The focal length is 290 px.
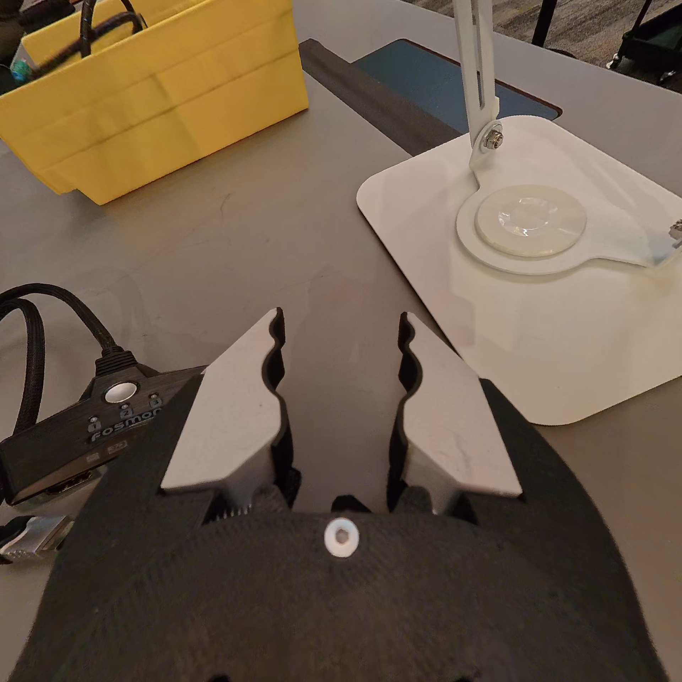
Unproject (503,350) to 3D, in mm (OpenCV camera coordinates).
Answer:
(89, 5, 157)

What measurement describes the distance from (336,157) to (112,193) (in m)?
0.252

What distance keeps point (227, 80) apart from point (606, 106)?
33.3 cm

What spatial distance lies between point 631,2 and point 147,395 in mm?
2782

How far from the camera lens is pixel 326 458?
0.155 metres

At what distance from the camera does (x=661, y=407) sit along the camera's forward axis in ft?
0.437

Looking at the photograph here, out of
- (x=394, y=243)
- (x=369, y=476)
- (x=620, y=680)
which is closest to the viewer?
(x=620, y=680)

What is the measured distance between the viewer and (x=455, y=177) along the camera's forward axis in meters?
0.225

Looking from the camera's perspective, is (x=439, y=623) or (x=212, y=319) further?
(x=212, y=319)

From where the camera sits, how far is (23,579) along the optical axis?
0.520 feet

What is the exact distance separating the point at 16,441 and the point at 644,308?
0.316m

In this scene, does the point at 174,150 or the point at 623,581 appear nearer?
the point at 623,581

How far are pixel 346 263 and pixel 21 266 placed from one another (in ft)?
1.175

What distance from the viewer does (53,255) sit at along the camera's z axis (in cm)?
30.3

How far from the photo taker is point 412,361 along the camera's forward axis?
100 millimetres

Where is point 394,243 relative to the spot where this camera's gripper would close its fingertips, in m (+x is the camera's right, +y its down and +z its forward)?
(0.038, -0.056, 0.055)

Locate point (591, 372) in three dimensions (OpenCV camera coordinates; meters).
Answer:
(0.125, 0.016, 0.143)

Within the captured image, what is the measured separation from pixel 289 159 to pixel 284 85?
8.3 cm

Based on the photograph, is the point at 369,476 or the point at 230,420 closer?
the point at 230,420

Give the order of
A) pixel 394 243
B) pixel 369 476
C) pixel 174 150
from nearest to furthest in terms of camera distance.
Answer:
1. pixel 369 476
2. pixel 394 243
3. pixel 174 150

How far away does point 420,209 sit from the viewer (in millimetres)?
217

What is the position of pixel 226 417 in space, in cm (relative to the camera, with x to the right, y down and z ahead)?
(-3.1, 2.0, 7.6)

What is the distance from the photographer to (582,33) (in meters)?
1.474

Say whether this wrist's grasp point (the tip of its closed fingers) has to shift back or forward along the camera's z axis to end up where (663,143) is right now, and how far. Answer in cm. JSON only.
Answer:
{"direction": "forward", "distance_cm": 5.0}

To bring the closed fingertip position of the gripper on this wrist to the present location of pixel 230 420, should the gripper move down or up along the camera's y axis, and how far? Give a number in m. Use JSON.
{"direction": "down", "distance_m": 0.036}

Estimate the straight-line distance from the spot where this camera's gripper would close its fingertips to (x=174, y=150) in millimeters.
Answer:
304

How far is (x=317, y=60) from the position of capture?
1.253 feet
